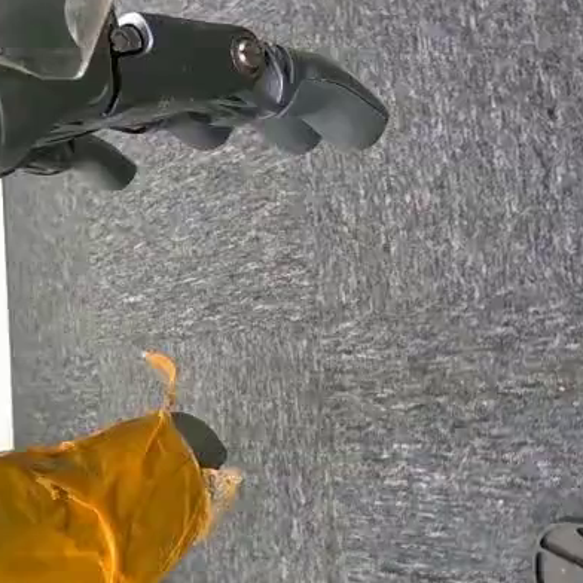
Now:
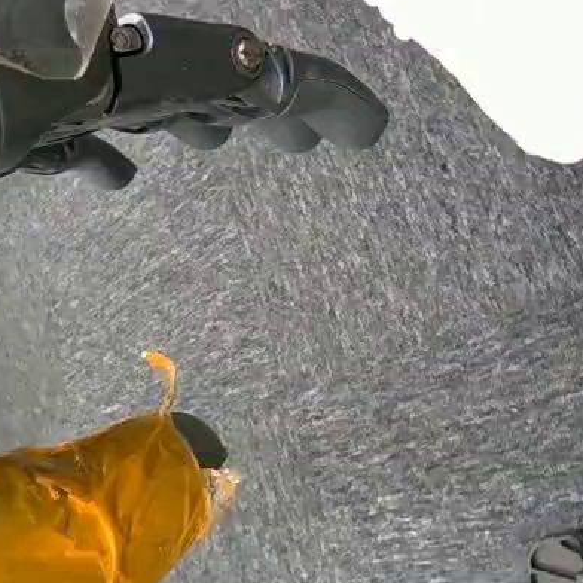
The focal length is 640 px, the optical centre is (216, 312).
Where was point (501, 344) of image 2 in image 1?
[566, 318]
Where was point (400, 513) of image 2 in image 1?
[414, 463]
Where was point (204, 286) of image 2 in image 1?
[253, 191]
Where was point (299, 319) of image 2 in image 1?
[350, 246]
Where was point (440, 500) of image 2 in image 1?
[459, 460]
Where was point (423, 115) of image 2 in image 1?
[542, 47]
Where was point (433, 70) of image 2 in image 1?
out of view
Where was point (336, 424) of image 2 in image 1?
[367, 362]
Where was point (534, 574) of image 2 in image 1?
[541, 553]
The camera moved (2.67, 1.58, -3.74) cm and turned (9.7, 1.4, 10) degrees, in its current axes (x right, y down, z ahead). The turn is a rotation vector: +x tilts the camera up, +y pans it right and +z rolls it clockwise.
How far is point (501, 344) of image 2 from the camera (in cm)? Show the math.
Same point in image 1: (566, 318)
Lens distortion: small
Corrected for the turn = (566, 318) rotated by (-9.7, -1.4, -10) degrees = (554, 366)
Disparity in x = 554 - 501 = 53 px
Pixels from centre = 554 - 216 = 338 px
Depth = (focal length * move right - pixels from centre * move ahead) / disparity = (640 * 2.67 - 338 * (-3.74)) / 53 = (1708.8 - (-1264.12)) / 53 = 2972.92 / 53 = 56.1 cm
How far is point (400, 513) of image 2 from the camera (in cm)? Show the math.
Same point in image 1: (414, 463)
Lens distortion: small
Corrected for the turn = (414, 463) rotated by (-9.7, -1.4, -10) degrees = (441, 543)
Disparity in x = 441 - 400 = 41 px
Pixels from centre = 441 - 216 = 225 px
Depth = (focal length * move right - pixels from centre * move ahead) / disparity = (640 * 2.67 - 225 * (-3.74)) / 41 = (1708.8 - (-841.5)) / 41 = 2550.3 / 41 = 62.2 cm
